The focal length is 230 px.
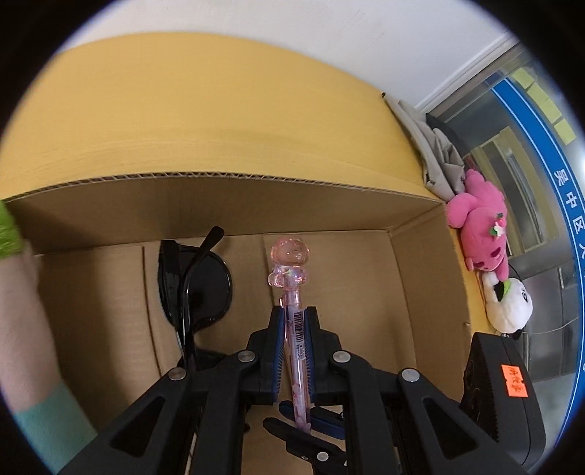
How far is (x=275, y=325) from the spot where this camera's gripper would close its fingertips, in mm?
33

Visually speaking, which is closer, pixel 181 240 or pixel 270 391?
pixel 270 391

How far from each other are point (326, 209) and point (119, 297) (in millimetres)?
167

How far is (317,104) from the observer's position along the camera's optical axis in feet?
1.035

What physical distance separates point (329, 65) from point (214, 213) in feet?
1.847

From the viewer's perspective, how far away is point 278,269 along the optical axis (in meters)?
0.122

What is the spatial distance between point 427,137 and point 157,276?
60.7cm

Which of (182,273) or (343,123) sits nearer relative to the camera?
(182,273)

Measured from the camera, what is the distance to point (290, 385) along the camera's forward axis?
14.8 centimetres

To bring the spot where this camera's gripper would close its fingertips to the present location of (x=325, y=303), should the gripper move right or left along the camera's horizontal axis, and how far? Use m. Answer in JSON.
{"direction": "right", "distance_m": 0.027}

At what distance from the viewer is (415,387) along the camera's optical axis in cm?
5.7

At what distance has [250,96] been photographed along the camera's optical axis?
251 millimetres

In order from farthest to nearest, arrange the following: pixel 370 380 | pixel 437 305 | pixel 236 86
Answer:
pixel 236 86
pixel 437 305
pixel 370 380

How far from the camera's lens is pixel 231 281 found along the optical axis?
15.9 cm

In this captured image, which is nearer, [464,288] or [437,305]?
[464,288]

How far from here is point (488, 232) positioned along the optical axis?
31.7 cm

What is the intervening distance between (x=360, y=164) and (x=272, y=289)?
9.15 inches

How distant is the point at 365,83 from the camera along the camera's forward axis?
1.595 ft

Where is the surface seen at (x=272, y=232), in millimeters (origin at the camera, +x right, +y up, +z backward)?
(-19, 16, -191)

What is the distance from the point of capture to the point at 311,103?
0.307 meters

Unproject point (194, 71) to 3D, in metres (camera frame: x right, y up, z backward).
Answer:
(-0.147, 0.264, -0.225)

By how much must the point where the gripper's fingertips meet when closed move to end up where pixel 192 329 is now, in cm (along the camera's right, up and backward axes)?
(-6.8, -1.6, 0.0)

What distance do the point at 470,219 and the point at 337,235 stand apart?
0.357 metres

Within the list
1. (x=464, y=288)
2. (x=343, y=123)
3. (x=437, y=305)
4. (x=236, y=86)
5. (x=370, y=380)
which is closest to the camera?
(x=370, y=380)

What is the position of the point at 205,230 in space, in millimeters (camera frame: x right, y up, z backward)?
(-64, 15, -151)

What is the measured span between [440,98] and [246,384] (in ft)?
3.043

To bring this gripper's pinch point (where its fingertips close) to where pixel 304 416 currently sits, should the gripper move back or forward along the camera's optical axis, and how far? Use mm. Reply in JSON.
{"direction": "back", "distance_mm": 32}
